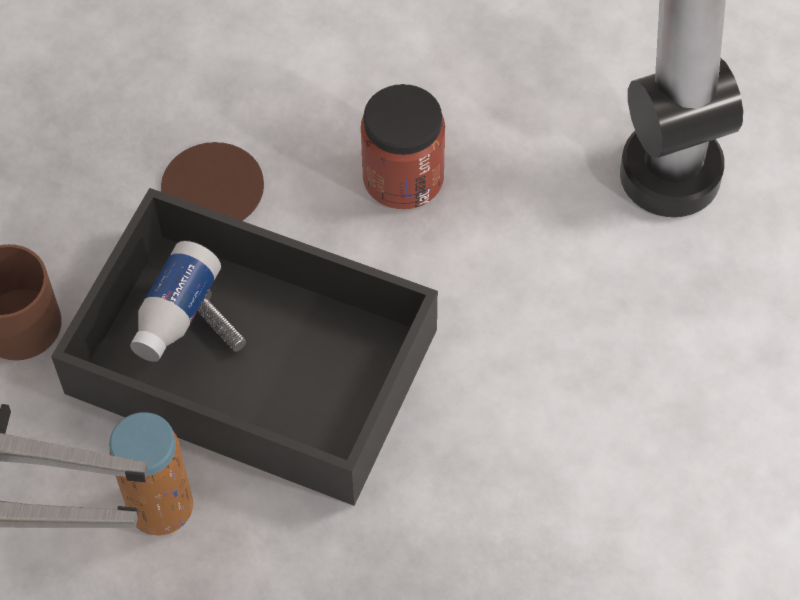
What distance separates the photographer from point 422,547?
168.0cm

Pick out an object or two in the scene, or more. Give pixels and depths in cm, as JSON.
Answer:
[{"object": "coaster", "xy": [216, 179], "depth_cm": 187.7}, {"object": "jar", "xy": [403, 146], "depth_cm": 176.8}]

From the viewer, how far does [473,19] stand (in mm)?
1982

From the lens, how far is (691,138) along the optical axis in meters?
1.752

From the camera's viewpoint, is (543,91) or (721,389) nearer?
(721,389)

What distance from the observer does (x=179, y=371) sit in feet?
5.802

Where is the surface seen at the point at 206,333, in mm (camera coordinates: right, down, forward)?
(-187, 32, 1789)

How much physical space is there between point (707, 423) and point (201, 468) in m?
0.474

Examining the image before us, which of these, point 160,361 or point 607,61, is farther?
point 607,61

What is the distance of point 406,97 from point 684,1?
0.300 m

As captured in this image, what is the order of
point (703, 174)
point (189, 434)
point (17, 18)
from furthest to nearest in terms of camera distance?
point (17, 18) → point (703, 174) → point (189, 434)

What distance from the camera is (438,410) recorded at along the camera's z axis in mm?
1749

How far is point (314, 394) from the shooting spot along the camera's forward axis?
5.758ft

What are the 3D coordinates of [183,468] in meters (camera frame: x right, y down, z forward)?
(-0.190, 0.147, 1.625)

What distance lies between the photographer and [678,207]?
183.5 centimetres

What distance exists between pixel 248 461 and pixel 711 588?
436 mm

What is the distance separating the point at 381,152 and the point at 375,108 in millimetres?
44

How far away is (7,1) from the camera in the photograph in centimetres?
199.9
